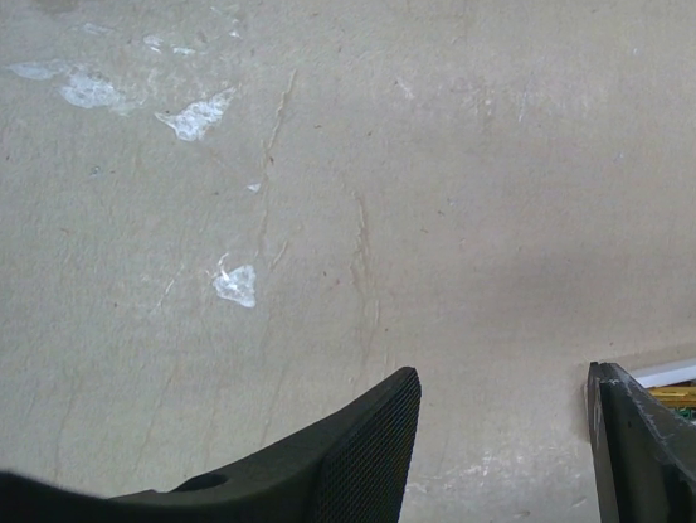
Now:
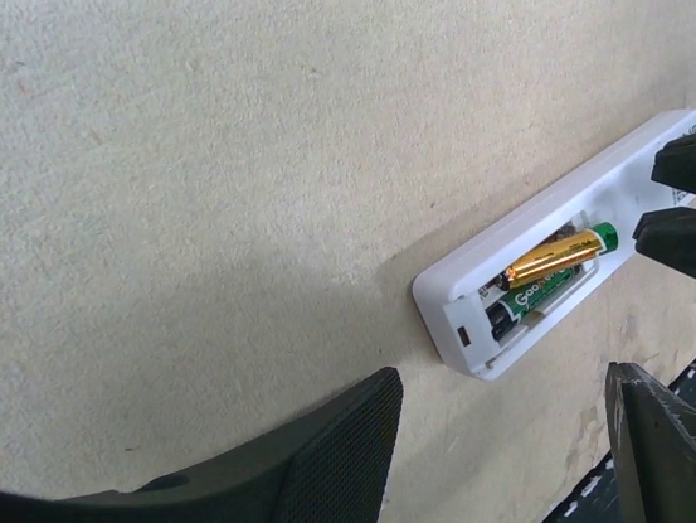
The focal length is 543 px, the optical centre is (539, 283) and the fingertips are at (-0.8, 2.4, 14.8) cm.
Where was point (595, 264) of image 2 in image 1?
out of view
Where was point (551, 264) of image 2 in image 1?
[671, 399]
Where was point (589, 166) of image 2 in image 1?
out of view
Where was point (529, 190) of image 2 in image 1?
[678, 356]
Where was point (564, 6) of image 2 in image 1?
out of view
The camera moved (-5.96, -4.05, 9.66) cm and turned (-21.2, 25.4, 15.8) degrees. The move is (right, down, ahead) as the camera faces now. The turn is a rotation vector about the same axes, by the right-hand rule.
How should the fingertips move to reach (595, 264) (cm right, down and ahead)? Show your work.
In image 1: out of view, so can't triangulate
Depth by eye: about 19.4 cm
Right of the camera = (x - centre x) * depth / focal length = (595 - 539) * 19.4 / 543 = 2.0 cm
Down from the camera = (y - centre y) * depth / focal length = (264 - 283) * 19.4 / 543 = -0.7 cm
Offset = (right, down, depth) - fingertips = (2.0, -0.7, 19.4) - (-0.8, 2.4, 14.8) = (2.8, -3.1, 4.6) cm
Between the fingers? no
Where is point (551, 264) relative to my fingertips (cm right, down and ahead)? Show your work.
In image 1: (671, 399)
Lens distortion: small
With the camera's turn undone = (671, 399) rotated by (21.2, -25.4, -15.8) degrees = (424, 189)
Disparity in x = 424 - 551 = -127 px
Pixels from centre = 424 - 539 = -115 px
Depth = (focal length * move right - pixels from centre * move ahead) / disparity = (543 * (-5.96) - (-115) * 9.66) / (-127) = (-3236.28 - (-1110.9)) / (-127) = -2125.38 / (-127) = 16.7 cm
Right of the camera = (x - centre x) * depth / focal length = (551 - 539) * 16.7 / 543 = 0.4 cm
Down from the camera = (y - centre y) * depth / focal length = (264 - 283) * 16.7 / 543 = -0.6 cm
Offset = (right, down, depth) - fingertips = (0.4, -0.6, 16.7) - (-0.8, 2.4, 14.8) = (1.2, -3.0, 1.9) cm
Between the fingers? no
